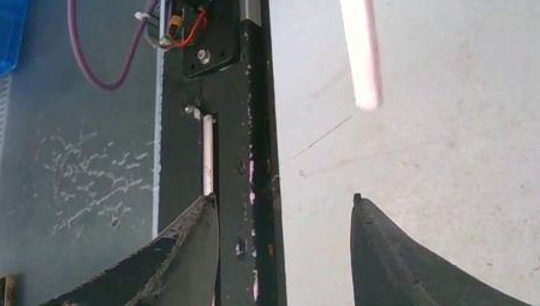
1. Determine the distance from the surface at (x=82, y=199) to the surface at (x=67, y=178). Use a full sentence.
The surface at (x=67, y=178) lies at a distance from the surface at (x=82, y=199) of about 0.046 m.
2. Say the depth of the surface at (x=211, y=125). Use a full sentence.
The scene depth at the surface at (x=211, y=125) is 0.502 m.
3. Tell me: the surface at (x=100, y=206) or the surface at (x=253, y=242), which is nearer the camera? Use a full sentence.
Of the surface at (x=100, y=206) and the surface at (x=253, y=242), nearest the camera position is the surface at (x=253, y=242).
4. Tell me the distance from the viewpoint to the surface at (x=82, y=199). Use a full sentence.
The depth of the surface at (x=82, y=199) is 0.605 m.
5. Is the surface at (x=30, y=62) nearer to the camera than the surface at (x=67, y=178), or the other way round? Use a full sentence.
Of the surface at (x=67, y=178) and the surface at (x=30, y=62), the shallower in depth is the surface at (x=67, y=178).
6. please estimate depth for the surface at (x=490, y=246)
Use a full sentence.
Seen from the camera, the surface at (x=490, y=246) lies at a depth of 0.323 m.
